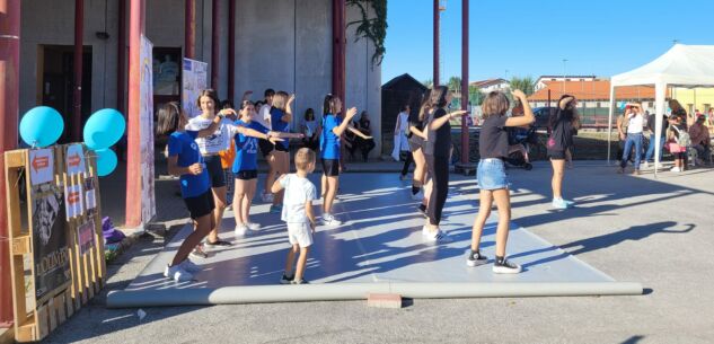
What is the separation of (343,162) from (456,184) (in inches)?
113

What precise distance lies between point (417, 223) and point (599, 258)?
92.7 inches

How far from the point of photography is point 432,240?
691cm

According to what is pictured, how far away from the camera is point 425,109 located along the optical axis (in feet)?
24.0

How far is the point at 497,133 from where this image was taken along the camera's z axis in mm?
5535

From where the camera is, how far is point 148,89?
739 centimetres

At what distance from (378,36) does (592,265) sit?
41.8 feet

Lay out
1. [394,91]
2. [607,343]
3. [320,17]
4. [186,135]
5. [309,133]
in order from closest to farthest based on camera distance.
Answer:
[607,343] < [186,135] < [309,133] < [320,17] < [394,91]

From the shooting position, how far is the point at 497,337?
4.11 metres

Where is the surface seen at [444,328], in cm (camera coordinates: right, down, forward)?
(60, 107, 427)

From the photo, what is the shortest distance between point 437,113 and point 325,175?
2.00 metres

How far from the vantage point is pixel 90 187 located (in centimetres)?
502

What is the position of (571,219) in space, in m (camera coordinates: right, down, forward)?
(2.94, 0.65, 8.58)

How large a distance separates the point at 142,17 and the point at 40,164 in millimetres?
3604

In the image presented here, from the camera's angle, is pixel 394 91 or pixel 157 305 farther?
pixel 394 91

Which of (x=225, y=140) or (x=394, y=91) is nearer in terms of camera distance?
(x=225, y=140)

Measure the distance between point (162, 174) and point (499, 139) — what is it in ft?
31.8

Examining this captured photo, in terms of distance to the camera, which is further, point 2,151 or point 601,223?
point 601,223

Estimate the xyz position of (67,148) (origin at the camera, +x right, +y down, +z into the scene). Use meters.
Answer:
(-2.11, -0.17, 4.55)

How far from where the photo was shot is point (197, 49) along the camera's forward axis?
675 inches

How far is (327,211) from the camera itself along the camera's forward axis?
26.0 ft

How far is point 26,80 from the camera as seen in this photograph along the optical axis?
16422mm

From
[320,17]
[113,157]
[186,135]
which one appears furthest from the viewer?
[320,17]
